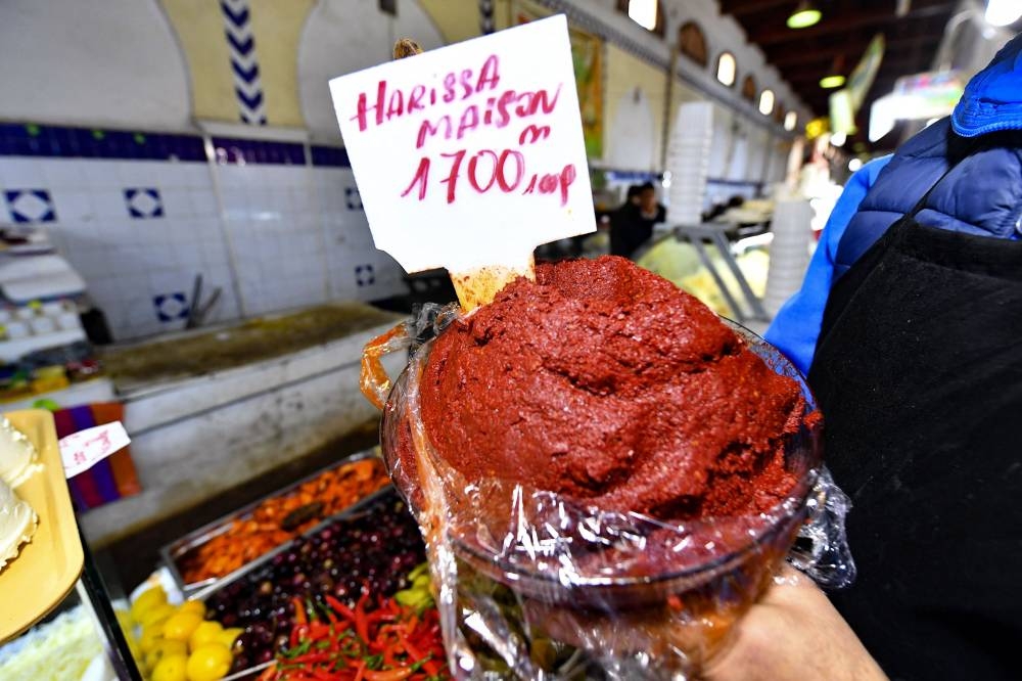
As the crow flies, the red harissa paste at <611, 395> to the paper price tag at <469, 150> is 0.177 m.
Relative to the camera, the red harissa paste sits at a depth of 0.301 m.
The point at <987, 214> and the point at <826, 533> are 0.234 m apart.
The paper price tag at <469, 150> has a depth from the camera of 0.355 m.
The distance of the point at <919, 448> from the point at <525, 187> is about 0.294 m.
